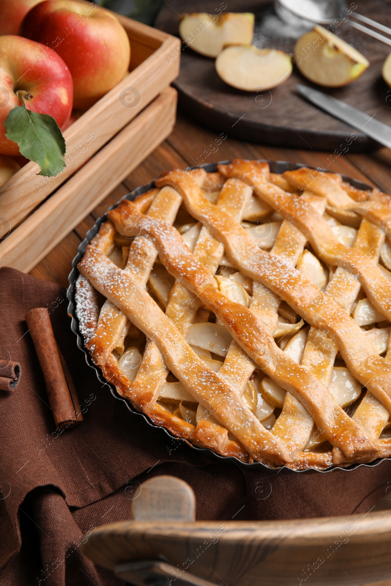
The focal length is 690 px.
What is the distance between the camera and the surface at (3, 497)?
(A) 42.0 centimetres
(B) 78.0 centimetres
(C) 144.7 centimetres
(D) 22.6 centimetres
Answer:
A
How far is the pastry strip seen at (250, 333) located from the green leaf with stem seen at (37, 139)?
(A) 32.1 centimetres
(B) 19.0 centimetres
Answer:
B
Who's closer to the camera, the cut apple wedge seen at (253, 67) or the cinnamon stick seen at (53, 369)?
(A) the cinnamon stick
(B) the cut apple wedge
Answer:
A
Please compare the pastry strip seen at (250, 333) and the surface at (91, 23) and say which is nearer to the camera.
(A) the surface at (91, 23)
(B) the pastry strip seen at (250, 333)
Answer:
B
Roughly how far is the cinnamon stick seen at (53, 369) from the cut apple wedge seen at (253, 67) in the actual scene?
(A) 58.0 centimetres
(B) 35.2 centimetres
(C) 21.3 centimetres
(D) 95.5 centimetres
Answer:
B
